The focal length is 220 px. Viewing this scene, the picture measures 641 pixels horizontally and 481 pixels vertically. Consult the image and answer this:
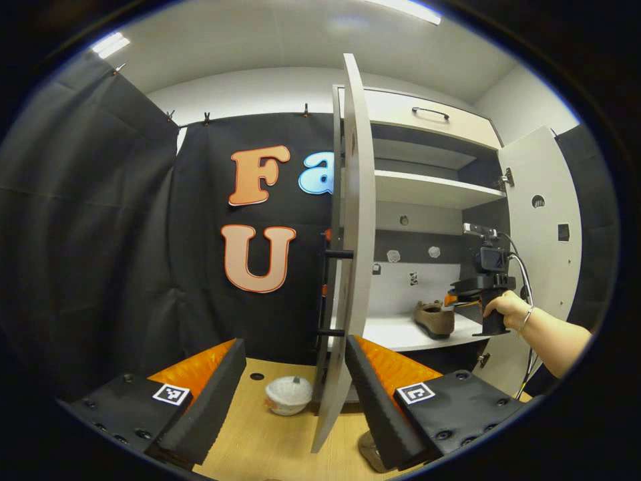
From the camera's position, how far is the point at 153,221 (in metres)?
0.659

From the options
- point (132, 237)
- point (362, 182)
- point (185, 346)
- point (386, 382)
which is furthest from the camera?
point (185, 346)

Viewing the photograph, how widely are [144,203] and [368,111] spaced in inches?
34.07

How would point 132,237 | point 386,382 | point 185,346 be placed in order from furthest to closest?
1. point 185,346
2. point 132,237
3. point 386,382

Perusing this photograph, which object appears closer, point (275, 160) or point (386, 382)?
point (386, 382)

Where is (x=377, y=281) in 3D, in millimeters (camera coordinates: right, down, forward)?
(202, 161, 718)

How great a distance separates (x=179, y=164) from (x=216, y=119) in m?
0.386

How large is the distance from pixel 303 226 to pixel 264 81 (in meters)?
1.218

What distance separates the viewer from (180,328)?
0.707 metres

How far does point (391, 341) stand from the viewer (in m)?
0.449

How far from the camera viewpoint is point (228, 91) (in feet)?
3.342

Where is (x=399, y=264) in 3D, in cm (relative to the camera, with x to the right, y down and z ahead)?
(28.3, 9.3, 71.9)

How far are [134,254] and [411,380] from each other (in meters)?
0.864

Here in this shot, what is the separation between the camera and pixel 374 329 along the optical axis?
0.544 meters

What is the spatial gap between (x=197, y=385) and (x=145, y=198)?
34.74 inches

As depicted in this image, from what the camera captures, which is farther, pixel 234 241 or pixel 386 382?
pixel 234 241

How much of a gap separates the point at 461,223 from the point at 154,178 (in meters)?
1.279

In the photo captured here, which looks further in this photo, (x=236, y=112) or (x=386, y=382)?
(x=236, y=112)

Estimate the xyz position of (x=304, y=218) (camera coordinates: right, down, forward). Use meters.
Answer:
(-0.064, -0.101, 0.842)

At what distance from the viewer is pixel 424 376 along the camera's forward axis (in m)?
0.081

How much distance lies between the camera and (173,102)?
0.995m

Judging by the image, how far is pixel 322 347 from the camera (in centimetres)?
44.1

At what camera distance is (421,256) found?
71.8cm
